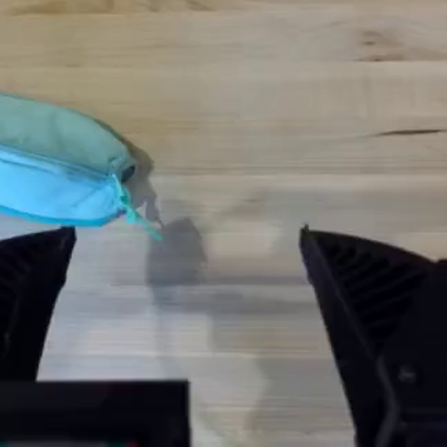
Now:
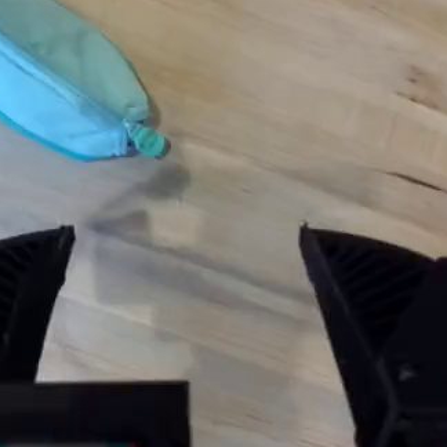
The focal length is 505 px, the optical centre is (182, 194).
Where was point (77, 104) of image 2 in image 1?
[64, 173]
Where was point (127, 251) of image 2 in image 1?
[164, 292]
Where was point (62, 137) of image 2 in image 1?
[66, 208]
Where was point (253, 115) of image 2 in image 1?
[232, 129]
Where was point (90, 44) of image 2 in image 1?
[62, 122]
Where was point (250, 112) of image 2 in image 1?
[229, 128]
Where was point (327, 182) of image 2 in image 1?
[325, 164]
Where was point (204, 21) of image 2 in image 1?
[160, 66]
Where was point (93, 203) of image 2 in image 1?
[118, 259]
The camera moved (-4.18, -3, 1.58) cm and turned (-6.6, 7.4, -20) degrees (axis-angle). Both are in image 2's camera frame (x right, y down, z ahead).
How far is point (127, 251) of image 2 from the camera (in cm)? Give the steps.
Same point in image 1: (164, 292)
Lens distortion: small
Corrected for the turn = (164, 292) rotated by (6.6, -7.4, 20) degrees = (77, 212)
Parallax in x = 77 − 127 = -50 px
Pixels from centre = 77 − 182 = -105 px
Depth = (focal length × move right − pixels from centre × move ahead) / parallax = (505 × (-4.18) − (-105) × 1.58) / (-50) = (-2110.9 − (-165.9)) / (-50) = -1945 / (-50) = 38.9 cm
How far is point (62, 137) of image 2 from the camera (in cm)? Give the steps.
Same point in image 1: (66, 208)
Lens distortion: small
Corrected for the turn = (66, 208) rotated by (6.6, -7.4, 20) degrees = (8, 96)
Parallax in x = 8 − 62 = -54 px
Pixels from centre = 8 − 182 = -174 px
Depth = (focal length × move right − pixels from centre × move ahead) / parallax = (505 × (-4.18) − (-174) × 1.58) / (-54) = (-2110.9 − (-274.92)) / (-54) = -1835.98 / (-54) = 34.0 cm
